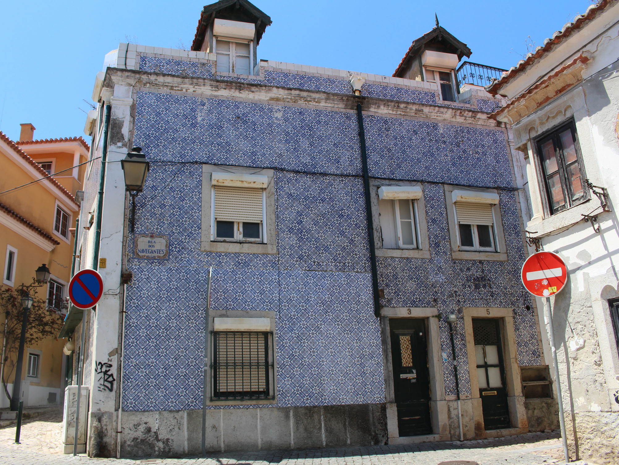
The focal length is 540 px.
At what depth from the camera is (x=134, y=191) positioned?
8.68 meters

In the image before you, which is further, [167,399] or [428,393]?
[428,393]

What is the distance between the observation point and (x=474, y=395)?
378 inches

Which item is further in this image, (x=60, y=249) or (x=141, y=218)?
(x=60, y=249)

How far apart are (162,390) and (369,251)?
14.0ft

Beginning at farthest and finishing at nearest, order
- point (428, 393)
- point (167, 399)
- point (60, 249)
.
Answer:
1. point (60, 249)
2. point (428, 393)
3. point (167, 399)

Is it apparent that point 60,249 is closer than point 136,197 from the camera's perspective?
No

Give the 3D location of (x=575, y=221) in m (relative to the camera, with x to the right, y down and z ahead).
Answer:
(3.38, -0.14, 6.90)

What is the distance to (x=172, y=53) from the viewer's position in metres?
9.91

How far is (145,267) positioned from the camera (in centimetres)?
855

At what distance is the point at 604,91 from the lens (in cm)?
673

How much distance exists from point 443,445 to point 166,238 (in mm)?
5642

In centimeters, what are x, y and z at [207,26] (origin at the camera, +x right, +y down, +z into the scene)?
(-209, -420, 1090)

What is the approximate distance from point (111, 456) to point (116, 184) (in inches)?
166

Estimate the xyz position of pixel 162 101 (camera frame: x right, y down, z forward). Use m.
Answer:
(-2.62, -2.34, 9.50)

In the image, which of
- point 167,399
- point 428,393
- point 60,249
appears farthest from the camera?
point 60,249

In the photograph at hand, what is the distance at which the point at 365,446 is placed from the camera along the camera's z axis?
8.72 meters

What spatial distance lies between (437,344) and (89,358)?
6.04 metres

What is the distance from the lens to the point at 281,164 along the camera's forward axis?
9827 millimetres

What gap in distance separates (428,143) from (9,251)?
12754mm

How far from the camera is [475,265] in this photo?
10.4 metres

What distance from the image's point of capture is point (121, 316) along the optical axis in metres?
8.25

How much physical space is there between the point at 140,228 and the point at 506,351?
703cm
